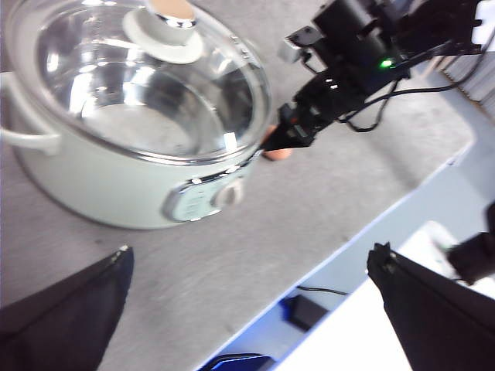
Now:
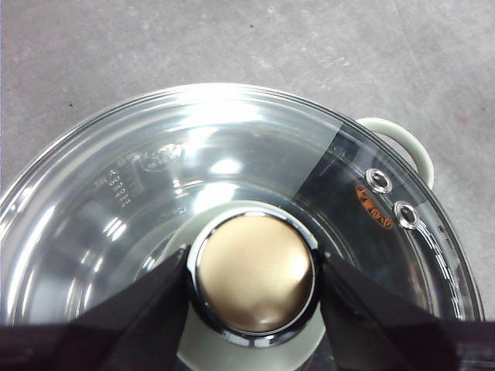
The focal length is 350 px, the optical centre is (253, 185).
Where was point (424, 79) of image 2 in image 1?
[287, 68]
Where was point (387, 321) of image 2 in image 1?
on the gripper
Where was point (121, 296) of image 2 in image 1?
on the gripper
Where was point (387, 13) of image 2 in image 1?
[269, 29]
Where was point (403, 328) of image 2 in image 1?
on the gripper
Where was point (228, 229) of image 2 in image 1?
out of view
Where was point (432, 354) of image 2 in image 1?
on the gripper
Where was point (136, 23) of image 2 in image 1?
out of view
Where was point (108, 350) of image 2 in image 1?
on the gripper
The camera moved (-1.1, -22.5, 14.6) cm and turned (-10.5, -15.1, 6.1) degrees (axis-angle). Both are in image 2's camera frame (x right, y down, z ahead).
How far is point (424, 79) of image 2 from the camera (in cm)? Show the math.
Same point in image 1: (287, 68)
Lens distortion: small
Without the rotation = (287, 68) rotated by (10.5, 15.1, -6.1) degrees = (374, -28)
Disparity in y = -28 - 79 = -107 px
Pixels from centre = -28 - 185 = -213 px
Depth = (focal length * move down - pixels from centre * move ahead) / disparity = (350 * (-22.5) - (-213) * 14.6) / (-107) = (-7875 - (-3109.8)) / (-107) = -4765.2 / (-107) = 44.5 cm
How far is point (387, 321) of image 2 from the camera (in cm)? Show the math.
Same point in image 1: it moves with the camera, so can't triangulate
Estimated depth ~ 8.0 cm
